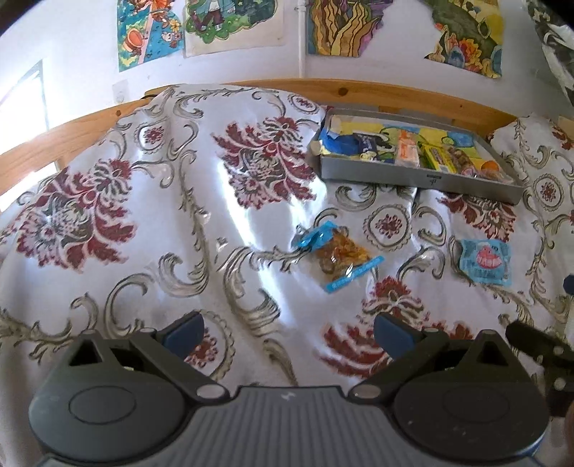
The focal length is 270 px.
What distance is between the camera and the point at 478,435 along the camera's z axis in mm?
35

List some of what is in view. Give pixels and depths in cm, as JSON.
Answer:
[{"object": "wooden rail", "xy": [394, 95], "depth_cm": 47.6}, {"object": "pink drawing", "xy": [485, 261], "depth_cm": 27.3}, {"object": "grey tray", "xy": [413, 178], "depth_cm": 34.2}]

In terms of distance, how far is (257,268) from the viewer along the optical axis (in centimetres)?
23.7

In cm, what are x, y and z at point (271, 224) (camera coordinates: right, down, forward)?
(-2.1, -2.8, 30.6)

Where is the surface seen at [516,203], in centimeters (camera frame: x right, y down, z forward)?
(37.4, -7.6, 31.4)

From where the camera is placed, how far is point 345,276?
274 mm

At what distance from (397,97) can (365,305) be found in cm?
47.2

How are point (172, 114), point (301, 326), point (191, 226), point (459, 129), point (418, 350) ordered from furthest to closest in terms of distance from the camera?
point (459, 129), point (172, 114), point (191, 226), point (301, 326), point (418, 350)

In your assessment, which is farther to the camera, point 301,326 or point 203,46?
point 203,46

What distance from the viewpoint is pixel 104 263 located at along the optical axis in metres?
0.21

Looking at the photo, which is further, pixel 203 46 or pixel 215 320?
pixel 203 46

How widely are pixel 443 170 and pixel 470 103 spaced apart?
29.8 centimetres

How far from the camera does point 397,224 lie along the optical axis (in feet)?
1.01

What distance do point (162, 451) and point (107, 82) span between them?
94.2 centimetres

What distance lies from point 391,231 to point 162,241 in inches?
10.39

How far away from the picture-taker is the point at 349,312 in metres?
0.26

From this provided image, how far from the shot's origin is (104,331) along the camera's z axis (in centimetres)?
16.9

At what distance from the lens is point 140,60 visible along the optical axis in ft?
1.72
